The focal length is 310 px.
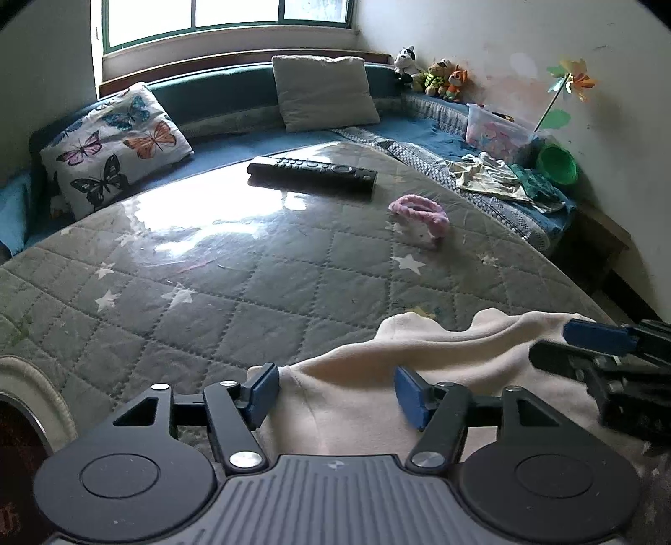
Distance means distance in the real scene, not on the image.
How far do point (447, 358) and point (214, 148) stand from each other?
147.7 centimetres

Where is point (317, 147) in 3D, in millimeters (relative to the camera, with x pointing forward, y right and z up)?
(453, -33, 232)

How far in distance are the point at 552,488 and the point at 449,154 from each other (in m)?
1.585

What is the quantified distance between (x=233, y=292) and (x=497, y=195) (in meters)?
1.190

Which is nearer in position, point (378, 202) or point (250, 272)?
point (250, 272)

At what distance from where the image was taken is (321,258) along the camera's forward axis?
26.8 cm

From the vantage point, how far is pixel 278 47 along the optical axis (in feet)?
5.922

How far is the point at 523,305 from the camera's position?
24.7 cm

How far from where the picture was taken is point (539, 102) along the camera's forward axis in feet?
3.965

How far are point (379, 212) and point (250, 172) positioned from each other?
177 mm

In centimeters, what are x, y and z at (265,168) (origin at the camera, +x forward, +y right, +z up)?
(36.6, -9.2, 16.0)

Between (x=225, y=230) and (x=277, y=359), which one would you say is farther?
(x=225, y=230)

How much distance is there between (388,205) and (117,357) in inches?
12.04

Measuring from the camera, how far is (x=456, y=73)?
1.502m

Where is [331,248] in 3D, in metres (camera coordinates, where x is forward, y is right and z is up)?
(0.278, -0.007, 0.041)

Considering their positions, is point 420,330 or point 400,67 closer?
point 420,330

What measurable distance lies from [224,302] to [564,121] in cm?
163.1

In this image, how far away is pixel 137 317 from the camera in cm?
20.8

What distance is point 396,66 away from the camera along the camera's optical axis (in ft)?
5.777

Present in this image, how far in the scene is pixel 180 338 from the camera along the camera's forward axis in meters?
0.200

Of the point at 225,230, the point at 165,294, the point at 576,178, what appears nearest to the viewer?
the point at 165,294

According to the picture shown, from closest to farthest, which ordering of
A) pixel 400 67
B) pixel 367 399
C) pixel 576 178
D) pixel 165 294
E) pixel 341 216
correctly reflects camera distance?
pixel 367 399 < pixel 165 294 < pixel 341 216 < pixel 576 178 < pixel 400 67

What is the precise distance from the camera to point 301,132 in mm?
1479
